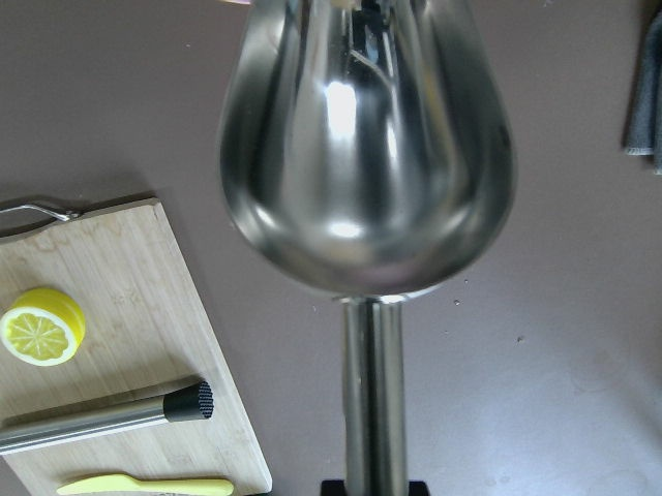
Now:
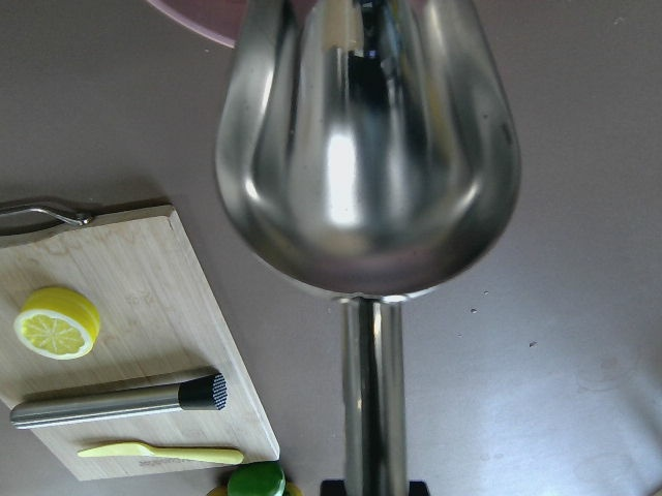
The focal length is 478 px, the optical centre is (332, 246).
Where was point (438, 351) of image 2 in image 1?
[426, 351]
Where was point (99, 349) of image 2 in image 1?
[84, 359]
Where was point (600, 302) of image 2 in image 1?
[580, 287]
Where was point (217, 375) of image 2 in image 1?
[203, 383]
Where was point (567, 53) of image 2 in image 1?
[508, 35]
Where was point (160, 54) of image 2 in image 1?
[148, 50]
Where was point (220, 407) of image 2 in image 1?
[207, 416]
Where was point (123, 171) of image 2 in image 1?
[112, 165]
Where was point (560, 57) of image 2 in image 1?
[503, 39]
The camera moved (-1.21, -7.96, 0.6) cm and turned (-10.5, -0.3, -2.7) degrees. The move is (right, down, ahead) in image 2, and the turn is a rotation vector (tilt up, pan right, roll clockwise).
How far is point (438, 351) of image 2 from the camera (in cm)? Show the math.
Match in image 1: (426, 351)
Lens distortion: small
With the camera's turn undone = (426, 351) rotated by (10.5, 0.3, 2.7) degrees = (423, 266)
Parallax in y = 266 - 351 = -85 px
Pixels from centre = 266 - 246 = 20 px
Depth = (focal length * move down - pixels from centre * move ahead) / parallax = (478 * (-7.96) - 20 * 0.6) / (-85) = (-3804.88 - 12) / (-85) = -3816.88 / (-85) = 44.9 cm
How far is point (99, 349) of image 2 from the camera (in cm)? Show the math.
Match in image 1: (84, 359)
Lens distortion: small
With the camera's turn undone = (84, 359) rotated by (10.5, 0.3, 2.7) degrees = (90, 258)
Parallax in y = 258 - 349 = -91 px
Pixels from centre = 258 - 246 = 12 px
Depth = (focal length * move down - pixels from centre * move ahead) / parallax = (478 * (-7.96) - 12 * 0.6) / (-91) = (-3804.88 - 7.2) / (-91) = -3812.08 / (-91) = 41.9 cm
